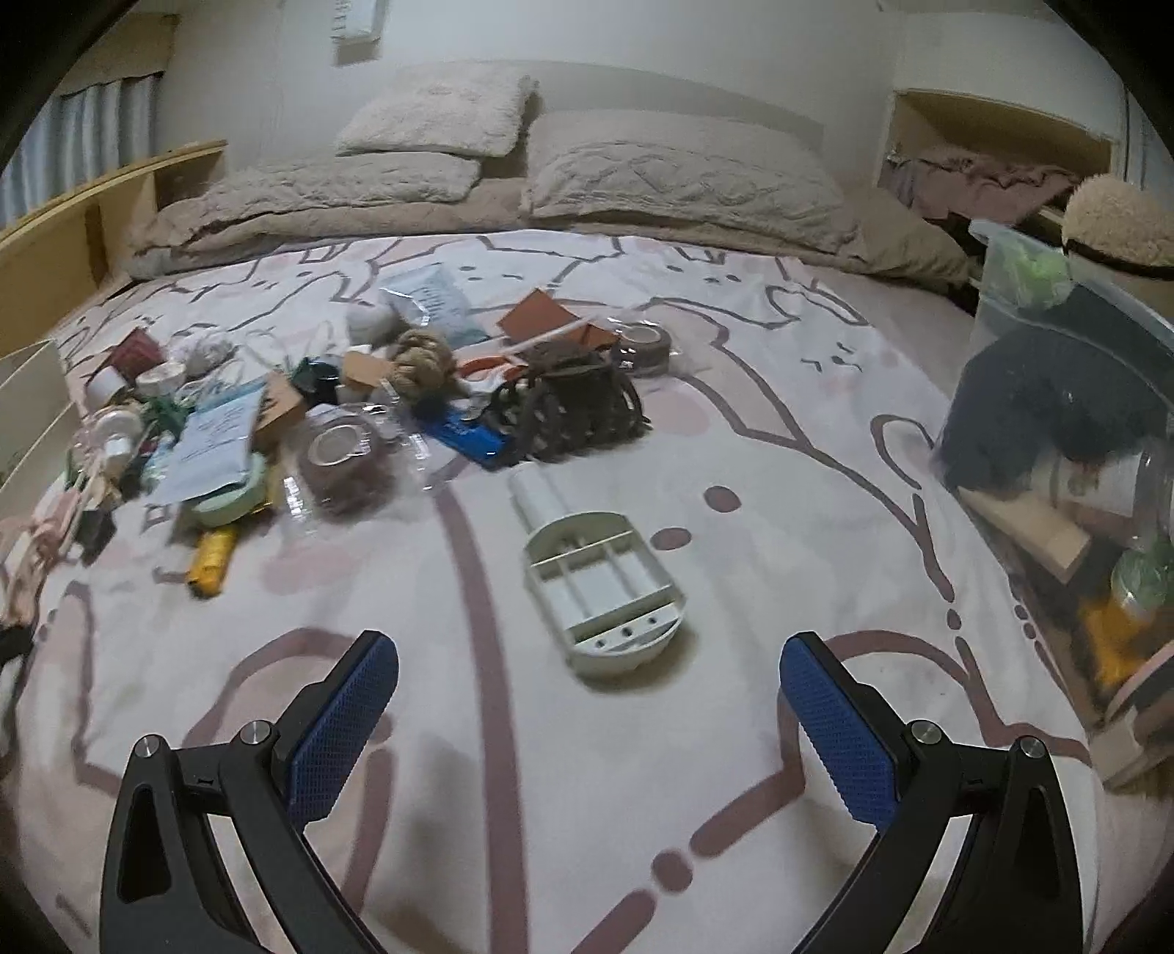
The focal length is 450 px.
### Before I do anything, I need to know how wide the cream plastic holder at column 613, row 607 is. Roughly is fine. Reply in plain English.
About 2 inches, judging by the image.

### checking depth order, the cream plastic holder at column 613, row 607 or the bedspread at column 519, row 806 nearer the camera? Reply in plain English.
The bedspread is closer.

